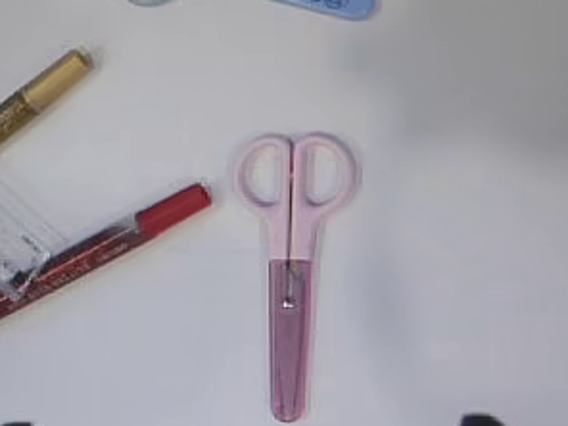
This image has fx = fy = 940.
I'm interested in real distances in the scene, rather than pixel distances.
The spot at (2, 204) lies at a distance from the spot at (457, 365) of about 9in.
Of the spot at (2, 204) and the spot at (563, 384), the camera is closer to the spot at (563, 384).
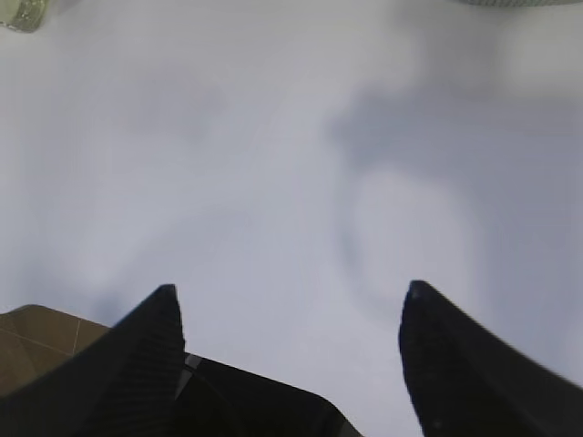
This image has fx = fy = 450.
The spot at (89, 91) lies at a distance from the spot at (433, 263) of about 15in.
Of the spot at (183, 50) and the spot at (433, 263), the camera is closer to the spot at (433, 263).
